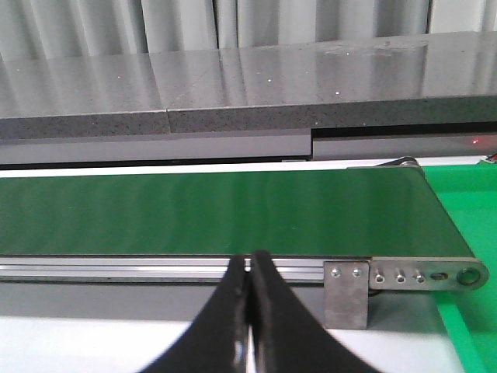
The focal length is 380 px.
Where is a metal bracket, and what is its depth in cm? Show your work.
Location: (345, 276)
Edges: (324, 294), (367, 294)
Span in pixels = 367 - 324 = 43 px
Actual span ≈ 3.2 cm
Distance from the camera = focal length · actual span / span in pixels = 380 · 3.2 / 43 = 28.3 cm
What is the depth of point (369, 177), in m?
0.40
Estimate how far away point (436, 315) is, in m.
0.32
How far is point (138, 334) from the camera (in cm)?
33.1
